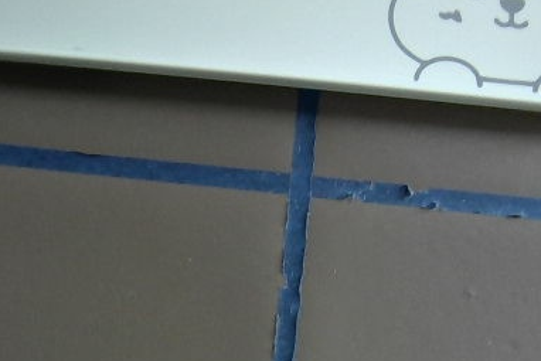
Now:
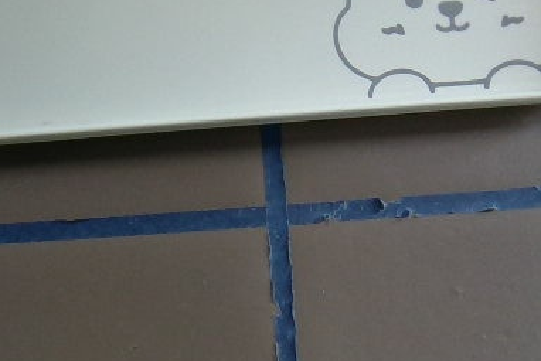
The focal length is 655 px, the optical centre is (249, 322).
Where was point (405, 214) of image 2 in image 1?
[431, 206]
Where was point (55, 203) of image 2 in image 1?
[74, 133]
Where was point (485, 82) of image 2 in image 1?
[533, 85]
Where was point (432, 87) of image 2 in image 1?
[480, 80]
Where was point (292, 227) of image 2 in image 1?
[314, 199]
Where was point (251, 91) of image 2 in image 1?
[295, 53]
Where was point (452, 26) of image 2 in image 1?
[510, 22]
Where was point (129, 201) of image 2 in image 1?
[150, 144]
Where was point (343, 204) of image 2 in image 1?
[369, 185]
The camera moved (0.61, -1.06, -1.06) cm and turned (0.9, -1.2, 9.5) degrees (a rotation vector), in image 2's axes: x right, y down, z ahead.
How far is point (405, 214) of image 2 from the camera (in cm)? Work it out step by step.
In image 1: (431, 206)
Lens distortion: small
Corrected for the turn = (431, 206) rotated by (-0.9, 1.2, -9.5) degrees = (424, 186)
Parallax in y = 186 - 214 = -28 px
Pixels from centre = 186 - 322 = -136 px
Depth = (focal length * move down - pixels from centre * move ahead) / parallax = (655 * (-1.06) - (-136) * (-1.06)) / (-28) = (-694.3 - 144.16) / (-28) = -838.46 / (-28) = 29.9 cm
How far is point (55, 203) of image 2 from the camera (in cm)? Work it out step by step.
In image 1: (74, 133)
Lens distortion: small
Corrected for the turn = (74, 133) rotated by (-0.9, 1.2, -9.5) degrees = (62, 175)
Parallax in y = 175 - 203 = -28 px
Pixels from centre = 175 - 322 = -147 px
Depth = (focal length * move down - pixels from centre * move ahead) / parallax = (655 * (-1.06) - (-147) * (-1.06)) / (-28) = (-694.3 - 155.82) / (-28) = -850.12 / (-28) = 30.4 cm
